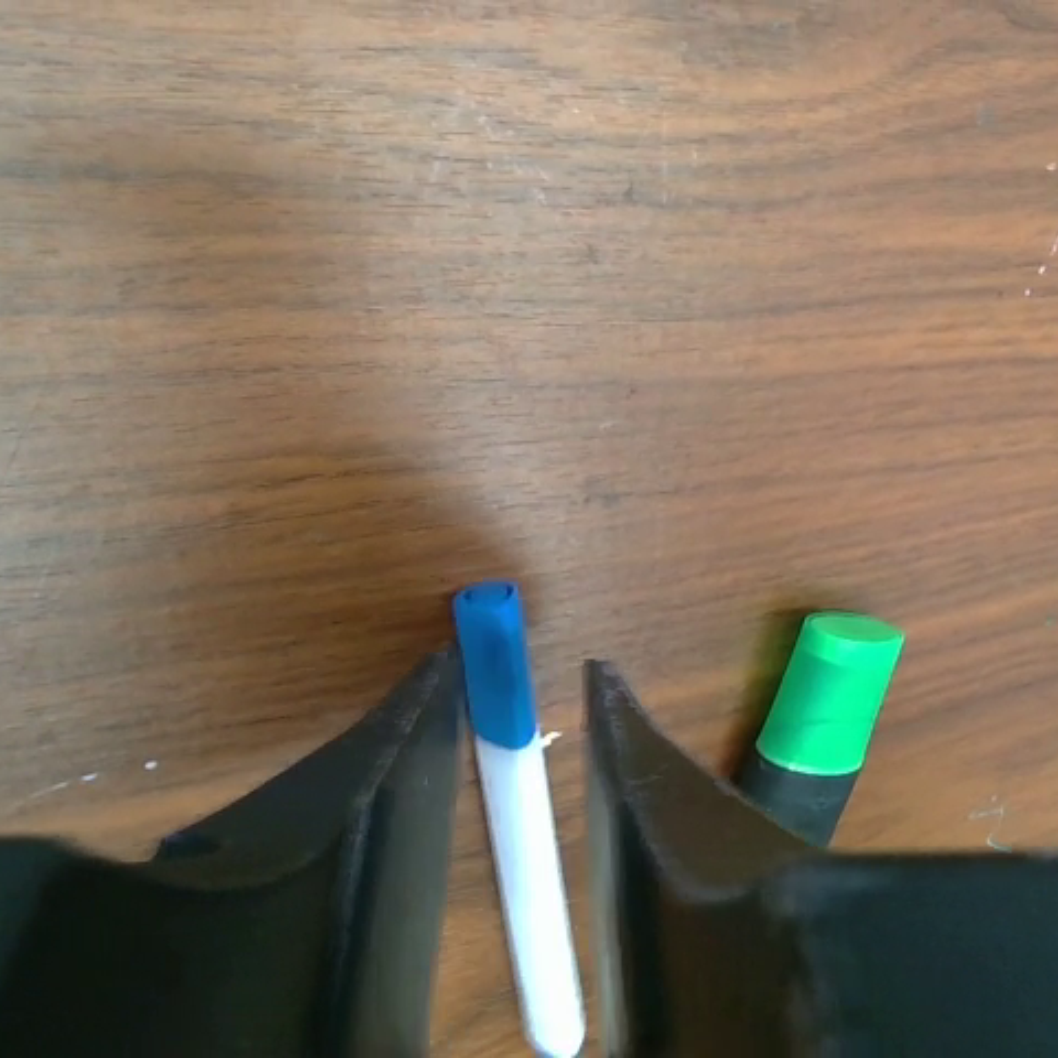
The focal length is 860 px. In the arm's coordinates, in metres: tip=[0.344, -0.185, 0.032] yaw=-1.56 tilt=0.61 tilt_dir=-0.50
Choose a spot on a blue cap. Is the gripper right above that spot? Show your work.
Blue cap: pixel (492, 657)
Where the gripper would land: (505, 656)
Gap right in the image ≈ -0.002 m
Gap up in the image ≈ 0.000 m
Image right, in the arm's axes = (cos(yaw), sin(yaw)) = (cos(-1.56), sin(-1.56)) = (0.011, -1.000)
Image up, in the arm's axes = (-sin(yaw), cos(yaw)) = (1.000, 0.011)
Move = gap right × image right + gap up × image up = -0.002 × (0.011, -1.000) + 0.000 × (1.000, 0.011) = (0.000, 0.002) m
New position = tip + move = (0.344, -0.185) + (0.000, 0.002) = (0.344, -0.183) m
Distance to move = √(0.000² + 0.002²) = 0.002 m
Lined up (within 0.02 m)? 0.002 < 0.02, so yes
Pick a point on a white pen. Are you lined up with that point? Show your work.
White pen: pixel (536, 926)
Where the gripper would land: (505, 656)
Gap right in the image ≈ 0.007 m
Gap up in the image ≈ -0.068 m
Image right, in the arm's axes = (cos(yaw), sin(yaw)) = (cos(-1.56), sin(-1.56)) = (0.011, -1.000)
Image up, in the arm's axes = (-sin(yaw), cos(yaw)) = (1.000, 0.011)
Move = gap right × image right + gap up × image up = 0.007 × (0.011, -1.000) + (-0.068) × (1.000, 0.011) = (-0.068, -0.008) m
New position = tip + move = (0.344, -0.185) + (-0.068, -0.008) = (0.276, -0.193) m
Distance to move = √((-0.068)² + (-0.008)²) = 0.068 m
Lined up (within 0.02 m)? 0.068 ≥ 0.02, so no
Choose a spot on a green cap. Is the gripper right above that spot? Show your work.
Green cap: pixel (829, 688)
Where the gripper would land: (505, 656)
Gap right in the image ≈ 0.069 m
Gap up in the image ≈ -0.016 m
Image right, in the arm's axes = (cos(yaw), sin(yaw)) = (cos(-1.56), sin(-1.56)) = (0.011, -1.000)
Image up, in the arm's axes = (-sin(yaw), cos(yaw)) = (1.000, 0.011)
Move = gap right × image right + gap up × image up = 0.069 × (0.011, -1.000) + (-0.016) × (1.000, 0.011) = (-0.015, -0.069) m
New position = tip + move = (0.344, -0.185) + (-0.015, -0.069) = (0.329, -0.254) m
Distance to move = √((-0.015)² + (-0.069)²) = 0.071 m
Lined up (within 0.02 m)? 0.071 ≥ 0.02, so no
